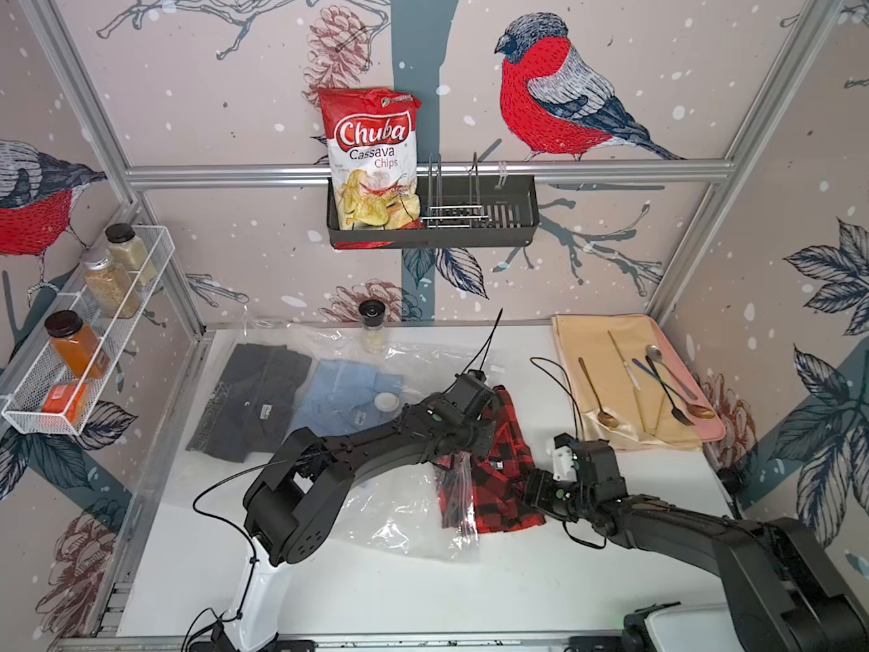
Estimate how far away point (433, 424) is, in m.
0.698
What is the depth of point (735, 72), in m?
0.841
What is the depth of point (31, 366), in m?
0.683
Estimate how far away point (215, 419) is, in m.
1.003
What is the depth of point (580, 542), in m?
0.769
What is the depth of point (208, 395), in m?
1.085
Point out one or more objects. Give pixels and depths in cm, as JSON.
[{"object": "dark grey pinstripe shirt", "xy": [250, 407], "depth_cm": 103.2}, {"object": "silver spoon", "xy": [654, 353], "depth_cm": 115.4}, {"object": "orange spice jar", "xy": [75, 342], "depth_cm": 66.9}, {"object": "gold chopstick", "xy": [631, 374], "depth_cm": 112.3}, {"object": "small orange box", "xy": [58, 400], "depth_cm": 68.1}, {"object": "black spoon", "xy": [682, 417], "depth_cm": 104.2}]
